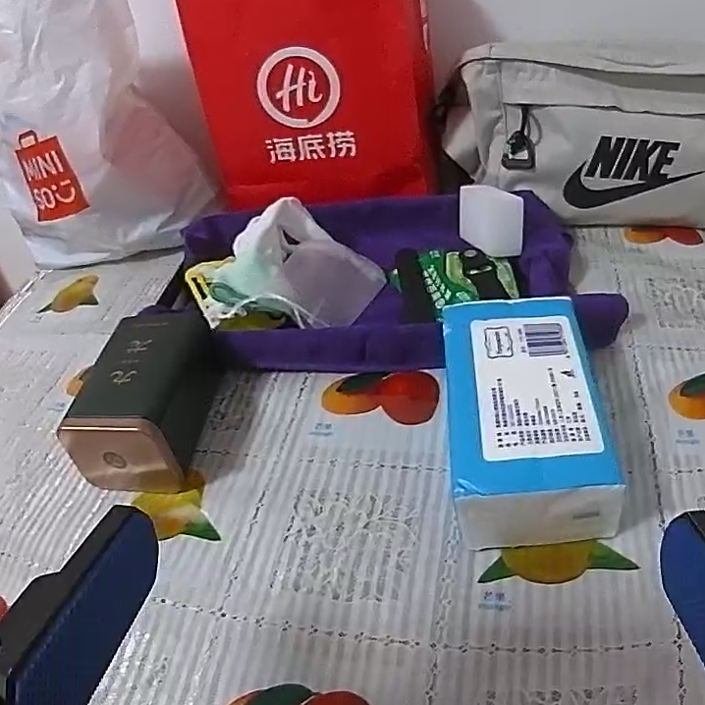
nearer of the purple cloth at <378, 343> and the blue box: blue box
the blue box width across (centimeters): 8.6
